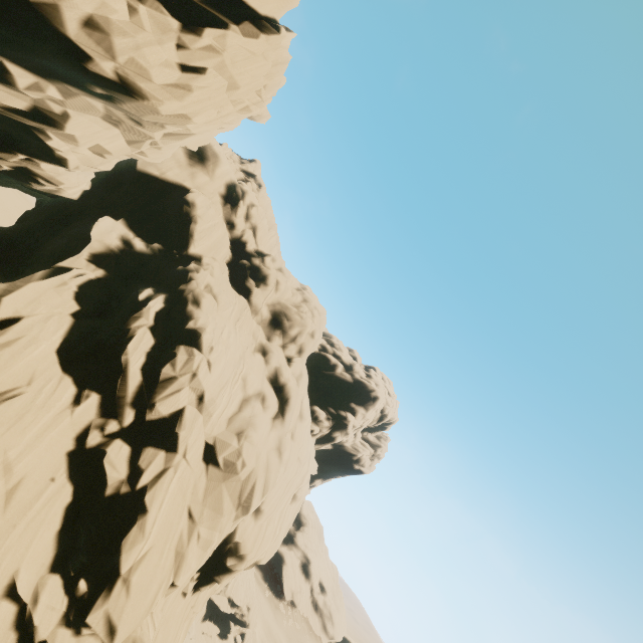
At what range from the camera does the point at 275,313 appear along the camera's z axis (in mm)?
31812

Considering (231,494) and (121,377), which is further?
(231,494)

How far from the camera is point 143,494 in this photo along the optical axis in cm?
1538

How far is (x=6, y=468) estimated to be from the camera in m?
12.4

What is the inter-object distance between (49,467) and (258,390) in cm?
1259

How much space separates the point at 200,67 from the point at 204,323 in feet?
44.7

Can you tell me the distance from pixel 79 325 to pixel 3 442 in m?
6.41

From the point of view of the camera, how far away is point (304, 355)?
1273 inches

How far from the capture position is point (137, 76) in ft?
38.5

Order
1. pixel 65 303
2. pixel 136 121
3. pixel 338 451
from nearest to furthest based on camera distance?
1. pixel 136 121
2. pixel 65 303
3. pixel 338 451

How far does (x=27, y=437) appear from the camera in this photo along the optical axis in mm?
13258

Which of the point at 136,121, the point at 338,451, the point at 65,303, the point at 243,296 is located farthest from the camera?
the point at 338,451

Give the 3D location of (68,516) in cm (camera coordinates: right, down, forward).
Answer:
(-1073, 830, 1365)

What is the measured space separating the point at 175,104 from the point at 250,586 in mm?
77815

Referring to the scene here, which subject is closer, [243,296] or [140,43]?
[140,43]

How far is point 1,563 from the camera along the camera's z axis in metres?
11.2

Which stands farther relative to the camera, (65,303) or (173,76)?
(65,303)

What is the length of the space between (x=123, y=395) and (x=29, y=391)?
3.74 m

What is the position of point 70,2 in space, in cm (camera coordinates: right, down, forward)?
(-746, -949, 956)

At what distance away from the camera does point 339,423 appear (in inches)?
1715

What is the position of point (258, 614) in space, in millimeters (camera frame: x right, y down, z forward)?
(-14807, 69060, 75812)

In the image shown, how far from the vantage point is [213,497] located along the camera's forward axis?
1803cm

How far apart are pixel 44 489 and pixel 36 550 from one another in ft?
6.84
